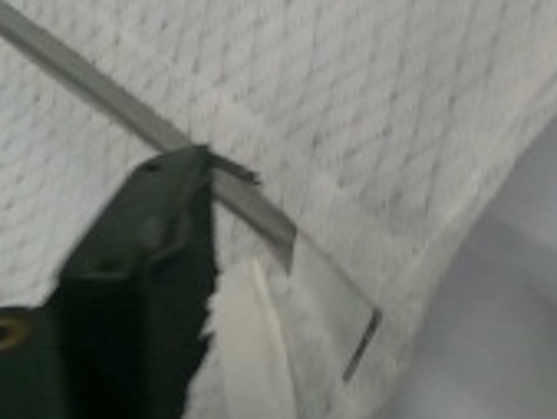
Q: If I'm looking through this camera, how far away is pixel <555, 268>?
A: 13.6 cm.
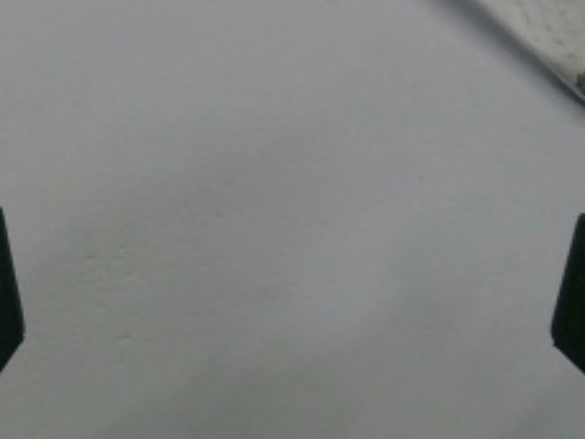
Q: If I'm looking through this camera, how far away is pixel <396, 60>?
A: 20.2 cm.
